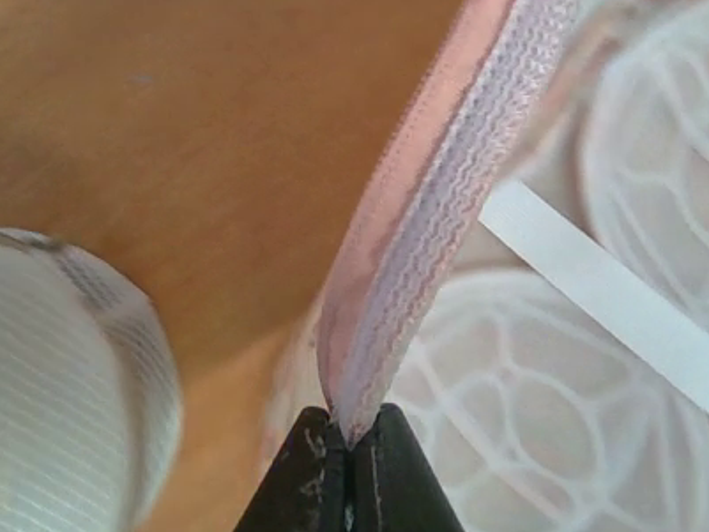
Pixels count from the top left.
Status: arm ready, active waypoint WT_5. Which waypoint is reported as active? Waypoint WT_5
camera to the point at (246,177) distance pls It's roughly 30.6 cm from the lens.
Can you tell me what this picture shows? A close-up of a dark gripper with a pink and lavender strap, over a brown surface with white lacy-looking material on the right and a whitish rounded object on the left.
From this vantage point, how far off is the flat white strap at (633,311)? I'd say 28.5 cm.
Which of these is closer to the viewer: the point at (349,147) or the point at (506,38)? The point at (506,38) is nearer the lens.
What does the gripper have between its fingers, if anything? It is holding the end of a pink and lavender strap.
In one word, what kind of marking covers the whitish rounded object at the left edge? Stripes
